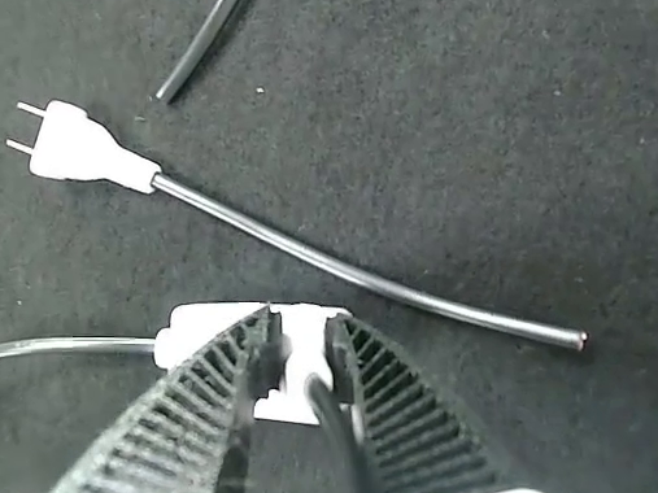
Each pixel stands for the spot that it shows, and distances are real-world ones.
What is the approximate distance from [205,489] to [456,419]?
0.132ft

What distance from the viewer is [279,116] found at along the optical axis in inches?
6.76

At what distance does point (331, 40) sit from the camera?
16.7cm

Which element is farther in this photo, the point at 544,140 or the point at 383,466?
the point at 544,140

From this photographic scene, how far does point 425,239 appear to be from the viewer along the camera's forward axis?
0.524 ft

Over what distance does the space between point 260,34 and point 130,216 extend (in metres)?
0.069

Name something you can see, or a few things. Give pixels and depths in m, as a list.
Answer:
- plug (77,153): 0.181 m

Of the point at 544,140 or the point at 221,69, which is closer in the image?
the point at 544,140

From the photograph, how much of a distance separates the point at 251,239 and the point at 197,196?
21 millimetres

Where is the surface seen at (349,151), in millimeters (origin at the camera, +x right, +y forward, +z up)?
(6, 166, 27)

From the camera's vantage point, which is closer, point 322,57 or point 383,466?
point 383,466

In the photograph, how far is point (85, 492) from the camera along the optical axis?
8.4 centimetres

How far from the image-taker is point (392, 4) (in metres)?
0.161

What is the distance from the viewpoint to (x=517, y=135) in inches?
5.99

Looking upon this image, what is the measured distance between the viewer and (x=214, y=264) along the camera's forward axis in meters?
0.179

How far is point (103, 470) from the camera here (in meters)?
0.087

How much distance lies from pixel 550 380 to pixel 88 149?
0.484 feet

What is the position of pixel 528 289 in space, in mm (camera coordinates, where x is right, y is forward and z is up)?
(52, 152, -11)
